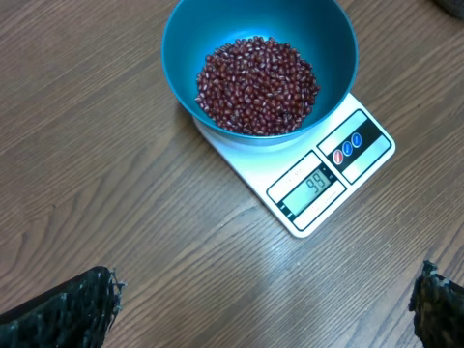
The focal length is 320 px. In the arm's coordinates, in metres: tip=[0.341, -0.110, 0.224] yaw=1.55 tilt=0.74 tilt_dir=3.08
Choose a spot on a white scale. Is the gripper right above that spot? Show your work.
White scale: at (304, 173)
Spot straight below the gripper: (258, 271)
Offset right in the picture: about 0.045 m
Offset up in the picture: about 0.098 m
Picture right, in the arm's axes = (cos(yaw), sin(yaw)) = (cos(1.55), sin(1.55)) = (0.021, 1.000)
Picture up, in the arm's axes = (-sin(yaw), cos(yaw)) = (-1.000, 0.021)
Move = offset right * picture right + offset up * picture up = 0.045 * (0.021, 1.000) + 0.098 * (-1.000, 0.021) = (-0.097, 0.047) m
Target = tip + move = (0.341, -0.110) + (-0.097, 0.047) = (0.244, -0.063) m
Length of the move = sqrt((-0.097)^2 + 0.047^2) = 0.108 m
Lined up (within 0.02 m)? 0.108 >= 0.02, so no
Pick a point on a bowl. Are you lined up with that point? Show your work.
Bowl: at (308, 23)
Spot straight below the gripper: (258, 271)
Offset right in the picture: about 0.046 m
Offset up in the picture: about 0.240 m
Picture right, in the arm's axes = (cos(yaw), sin(yaw)) = (cos(1.55), sin(1.55)) = (0.021, 1.000)
Picture up, in the arm's axes = (-sin(yaw), cos(yaw)) = (-1.000, 0.021)
Move = offset right * picture right + offset up * picture up = 0.046 * (0.021, 1.000) + 0.240 * (-1.000, 0.021) = (-0.239, 0.051) m
Target = tip + move = (0.341, -0.110) + (-0.239, 0.051) = (0.102, -0.059) m
Length of the move = sqrt((-0.239)^2 + 0.051^2) = 0.244 m
Lined up (within 0.02 m)? 0.244 >= 0.02, so no
